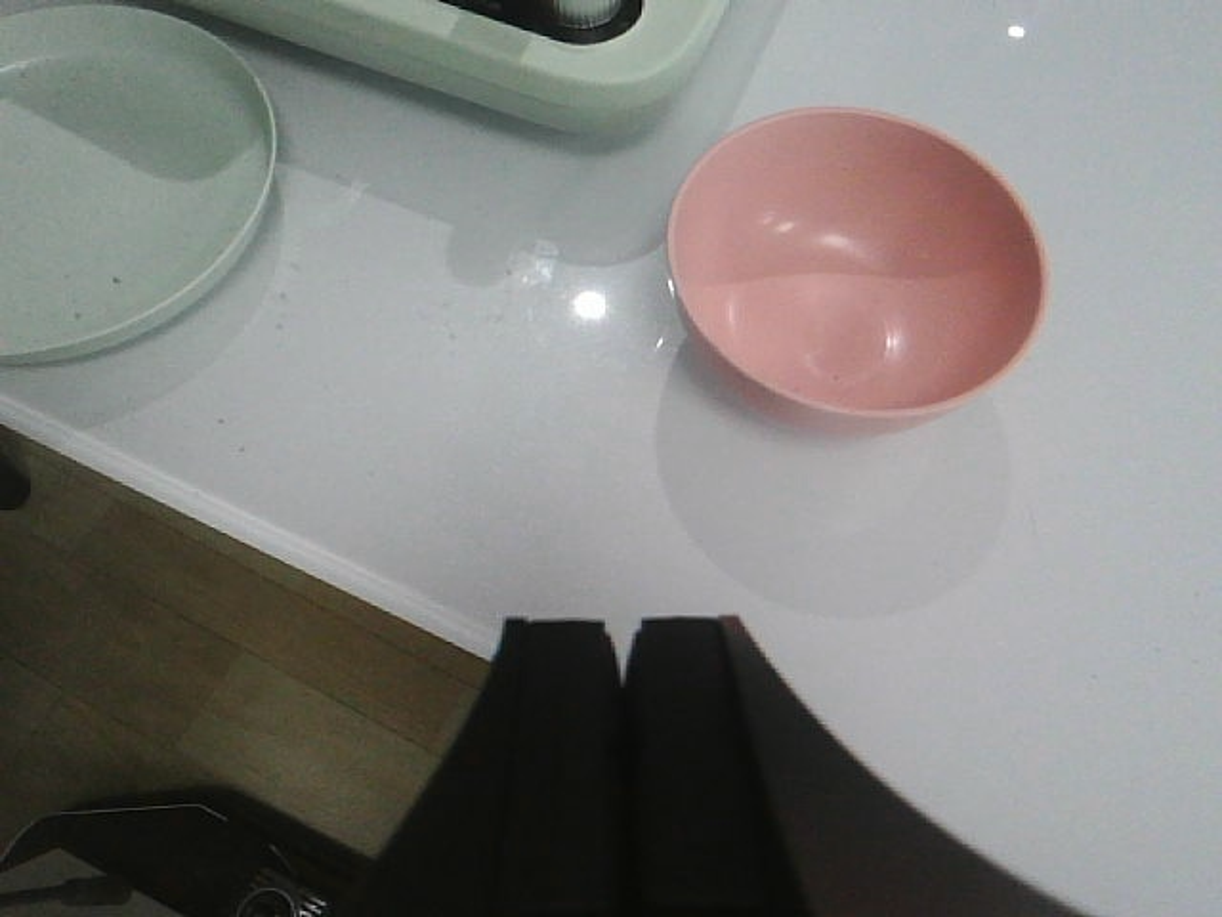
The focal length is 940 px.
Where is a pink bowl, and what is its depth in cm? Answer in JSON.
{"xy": [860, 262], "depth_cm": 38.1}
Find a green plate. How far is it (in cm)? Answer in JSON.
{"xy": [138, 128], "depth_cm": 41.7}
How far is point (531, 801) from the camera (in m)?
0.079
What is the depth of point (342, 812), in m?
1.026
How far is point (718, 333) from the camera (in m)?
0.363
